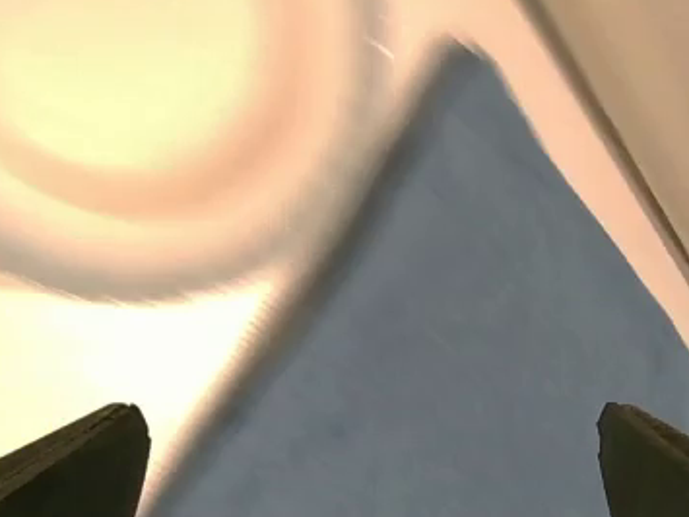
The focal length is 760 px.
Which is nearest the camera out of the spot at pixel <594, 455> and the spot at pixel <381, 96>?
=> the spot at pixel <381, 96>
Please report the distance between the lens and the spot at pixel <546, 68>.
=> 448 millimeters
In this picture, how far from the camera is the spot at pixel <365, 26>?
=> 371 millimeters
